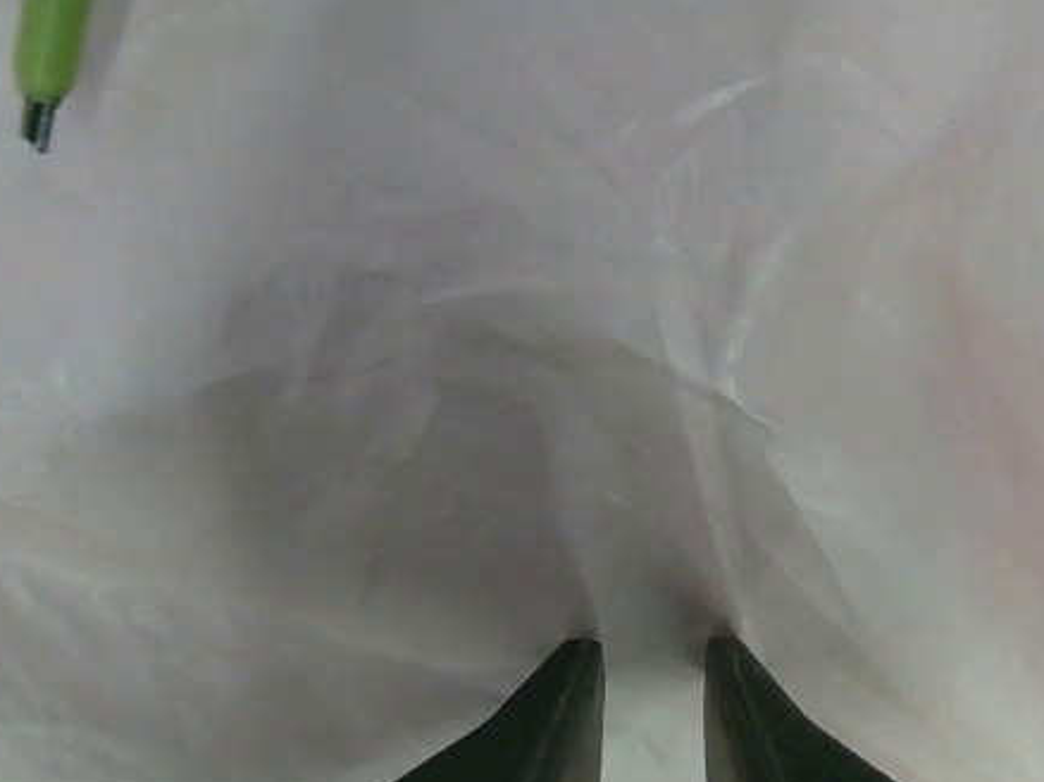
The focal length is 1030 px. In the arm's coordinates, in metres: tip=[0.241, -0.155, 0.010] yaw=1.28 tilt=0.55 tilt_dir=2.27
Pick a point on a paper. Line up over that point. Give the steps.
Paper: pixel (978, 313)
Going straight down, the gripper lands at: (625, 616)
Offset right in the image ≈ 0.052 m
Offset up in the image ≈ 0.045 m
Image right, in the arm's axes = (cos(yaw), sin(yaw)) = (cos(1.28), sin(1.28)) = (0.287, 0.958)
Image up, in the arm's axes = (-sin(yaw), cos(yaw)) = (-0.958, 0.287)
Move = offset right * image right + offset up * image up = 0.052 * (0.287, 0.958) + 0.045 * (-0.958, 0.287) = (-0.028, 0.063) m
Goal = tip + move = (0.241, -0.155) + (-0.028, 0.063) = (0.213, -0.092) m
Length of the move = sqrt((-0.028)^2 + 0.063^2) = 0.069 m
Lined up already (within 0.02 m)? 0.069 >= 0.02, so no
